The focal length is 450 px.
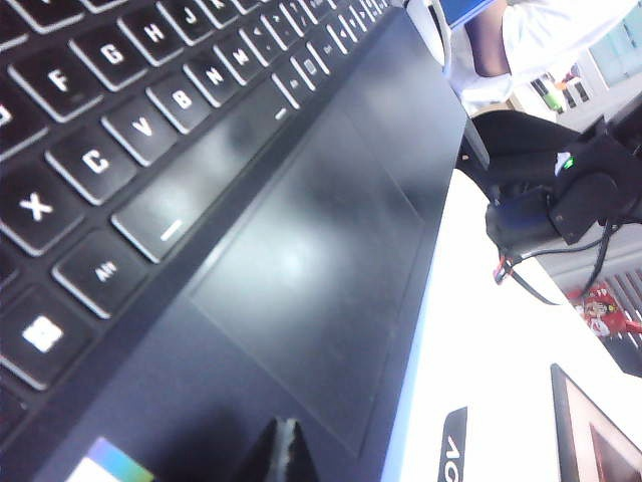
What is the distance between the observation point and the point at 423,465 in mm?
267

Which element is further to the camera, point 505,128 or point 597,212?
point 505,128

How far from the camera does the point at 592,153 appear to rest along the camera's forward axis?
1.292 feet

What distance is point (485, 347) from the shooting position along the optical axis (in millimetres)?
363

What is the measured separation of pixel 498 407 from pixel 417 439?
0.105 metres

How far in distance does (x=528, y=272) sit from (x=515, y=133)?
0.747m

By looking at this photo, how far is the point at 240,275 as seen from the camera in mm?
108

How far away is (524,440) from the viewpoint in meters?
0.355

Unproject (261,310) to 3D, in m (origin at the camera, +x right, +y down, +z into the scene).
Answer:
(-0.017, 0.017, 0.110)

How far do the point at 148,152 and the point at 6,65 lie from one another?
2.9cm

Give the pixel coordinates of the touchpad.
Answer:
(312, 291)

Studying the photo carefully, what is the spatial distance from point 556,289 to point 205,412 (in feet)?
1.736

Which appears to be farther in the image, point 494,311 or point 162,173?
point 494,311

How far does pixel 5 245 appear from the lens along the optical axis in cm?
7.4

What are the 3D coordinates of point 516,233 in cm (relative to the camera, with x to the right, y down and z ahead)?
(17.7, -0.8, 43.3)

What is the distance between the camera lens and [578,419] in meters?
0.435

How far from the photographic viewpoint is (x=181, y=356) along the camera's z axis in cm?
9.0
